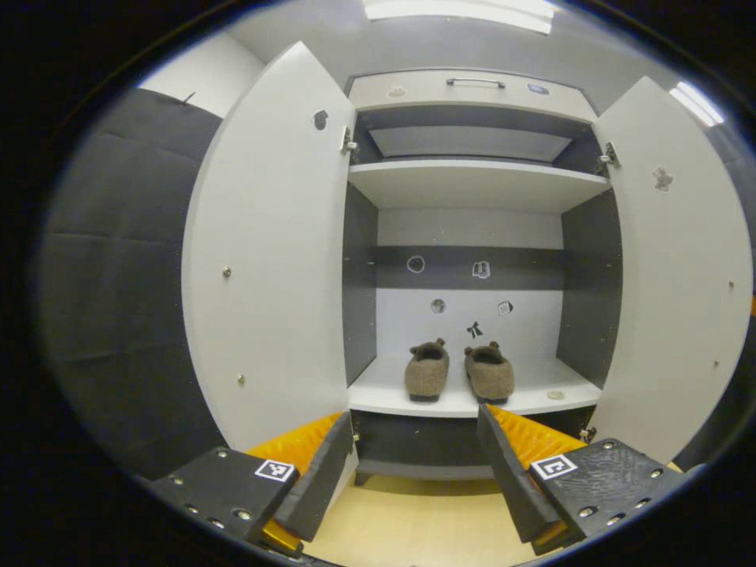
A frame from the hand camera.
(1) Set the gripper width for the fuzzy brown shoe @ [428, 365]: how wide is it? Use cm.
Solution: 7.5 centimeters or so.
